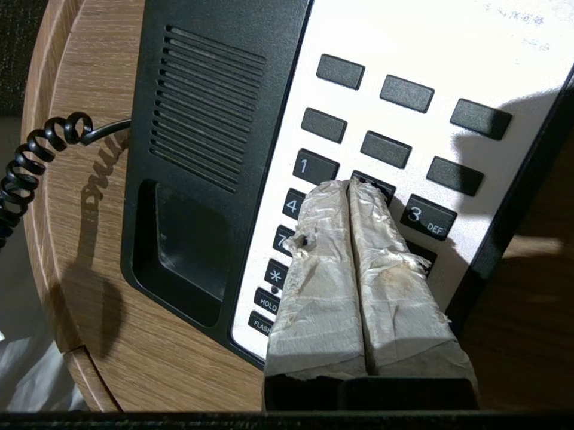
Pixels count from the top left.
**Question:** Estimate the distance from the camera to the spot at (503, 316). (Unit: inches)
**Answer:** Approximately 5.7 in

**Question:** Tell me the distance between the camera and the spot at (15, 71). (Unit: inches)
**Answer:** Approximately 19.0 in

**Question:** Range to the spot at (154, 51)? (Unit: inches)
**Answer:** Approximately 5.8 in

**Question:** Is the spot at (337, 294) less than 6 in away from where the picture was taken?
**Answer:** Yes

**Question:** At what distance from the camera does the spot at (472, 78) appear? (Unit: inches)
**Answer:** Approximately 4.0 in

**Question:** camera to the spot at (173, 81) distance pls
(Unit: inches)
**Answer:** Approximately 5.8 in

